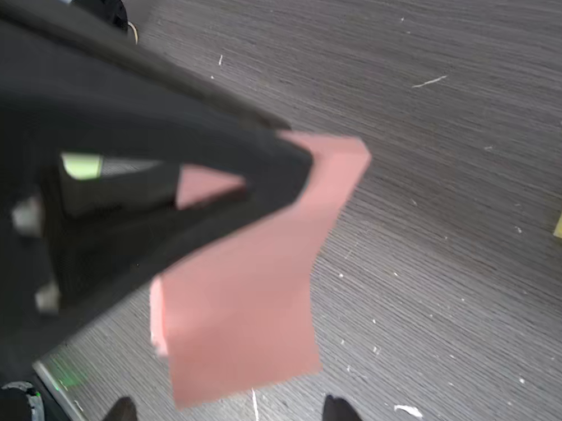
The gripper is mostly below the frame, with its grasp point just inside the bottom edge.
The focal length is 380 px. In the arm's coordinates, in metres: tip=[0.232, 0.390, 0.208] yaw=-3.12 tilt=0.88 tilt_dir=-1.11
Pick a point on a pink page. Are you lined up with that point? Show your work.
Pink page: pixel (212, 347)
Spot straight below the gripper: (365, 361)
Error right in the image ≈ -0.013 m
Error up in the image ≈ 0.014 m
Image right, in the arm's axes = (cos(yaw), sin(yaw)) = (cos(-3.12), sin(-3.12)) = (-1.000, -0.022)
Image up, in the arm's axes = (-sin(yaw), cos(yaw)) = (0.022, -1.000)
Move = error right · image right + error up · image up = -0.013 · (-1.000, -0.022) + 0.014 · (0.022, -1.000) = (0.013, -0.014) m
Goal = tip + move = (0.232, 0.390) + (0.013, -0.014) = (0.245, 0.376) m
Length of the move = √(0.013² + (-0.014)²) = 0.019 m
Lined up (within 0.02 m)? 0.019 < 0.02, so yes
